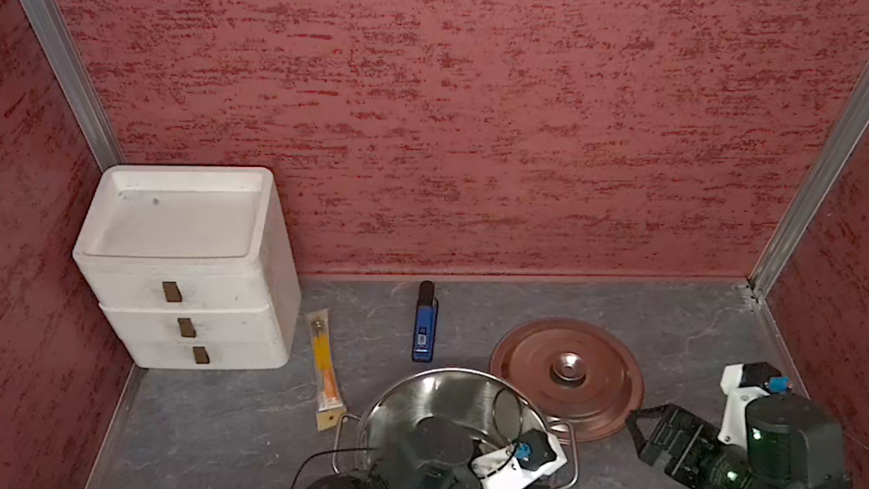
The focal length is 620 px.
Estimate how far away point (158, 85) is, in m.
0.96
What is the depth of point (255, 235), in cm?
93.4
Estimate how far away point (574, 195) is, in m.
1.12
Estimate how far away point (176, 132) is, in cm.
102.3
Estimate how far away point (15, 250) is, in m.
0.83
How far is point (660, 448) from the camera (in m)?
0.62
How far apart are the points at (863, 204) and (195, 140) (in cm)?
108.4
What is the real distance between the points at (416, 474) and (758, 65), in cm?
82.7
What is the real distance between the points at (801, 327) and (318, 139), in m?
0.92
